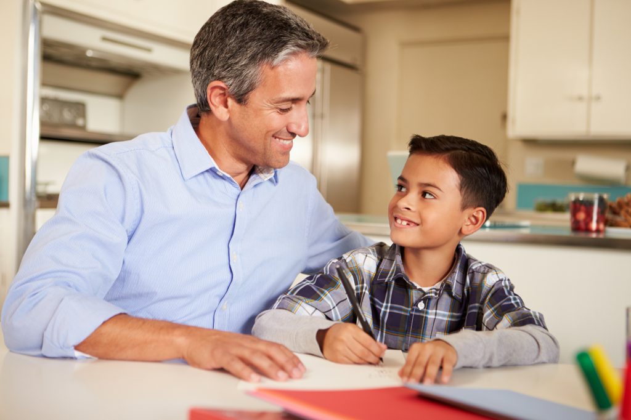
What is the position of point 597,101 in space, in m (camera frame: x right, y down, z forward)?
(1.83, -0.70, 4.19)

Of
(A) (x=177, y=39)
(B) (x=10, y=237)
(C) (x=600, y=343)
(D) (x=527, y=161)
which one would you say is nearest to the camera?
(C) (x=600, y=343)

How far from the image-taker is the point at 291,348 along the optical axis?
1038 millimetres

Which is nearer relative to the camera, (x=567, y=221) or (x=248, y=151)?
(x=248, y=151)

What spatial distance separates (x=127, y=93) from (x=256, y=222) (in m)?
2.88

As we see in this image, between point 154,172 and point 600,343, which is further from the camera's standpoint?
point 600,343

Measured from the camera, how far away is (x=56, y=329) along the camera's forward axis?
914 millimetres

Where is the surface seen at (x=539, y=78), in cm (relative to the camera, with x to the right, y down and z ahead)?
(151, -89, 435)

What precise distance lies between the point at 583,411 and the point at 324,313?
622mm

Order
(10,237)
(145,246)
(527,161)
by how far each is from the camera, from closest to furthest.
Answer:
(145,246), (10,237), (527,161)

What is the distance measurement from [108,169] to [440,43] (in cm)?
461

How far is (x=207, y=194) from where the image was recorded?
126cm

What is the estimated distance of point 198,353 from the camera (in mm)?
884

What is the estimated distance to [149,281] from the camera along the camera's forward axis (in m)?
1.21

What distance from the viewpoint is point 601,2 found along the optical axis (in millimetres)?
4148

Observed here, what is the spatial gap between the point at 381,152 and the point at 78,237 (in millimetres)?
4678

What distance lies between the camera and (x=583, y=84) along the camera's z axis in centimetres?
424

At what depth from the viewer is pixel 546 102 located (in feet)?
14.2

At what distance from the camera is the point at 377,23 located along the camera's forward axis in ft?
18.1

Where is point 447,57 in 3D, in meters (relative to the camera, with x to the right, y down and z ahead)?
(1.09, -1.26, 5.34)

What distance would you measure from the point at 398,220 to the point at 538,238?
0.87 metres

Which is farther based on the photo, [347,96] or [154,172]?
[347,96]

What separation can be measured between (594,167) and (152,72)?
285 centimetres
